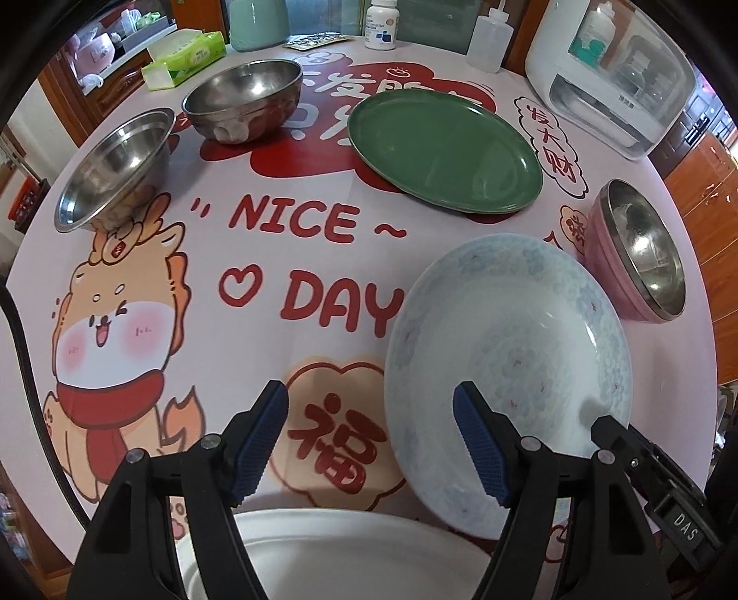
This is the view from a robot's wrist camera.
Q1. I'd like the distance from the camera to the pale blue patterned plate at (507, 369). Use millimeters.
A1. It's roughly 152 mm from the lens.

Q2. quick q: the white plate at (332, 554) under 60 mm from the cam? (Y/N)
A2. N

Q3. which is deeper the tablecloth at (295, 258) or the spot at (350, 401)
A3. The farther one is the tablecloth at (295, 258).

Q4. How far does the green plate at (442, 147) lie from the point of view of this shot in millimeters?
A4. About 213 mm from the camera.

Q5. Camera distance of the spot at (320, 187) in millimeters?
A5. The camera is 195 mm from the spot at (320, 187).

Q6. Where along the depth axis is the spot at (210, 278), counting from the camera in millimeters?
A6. 167 mm from the camera.

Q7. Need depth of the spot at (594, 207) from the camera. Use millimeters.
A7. Approximately 153 mm.

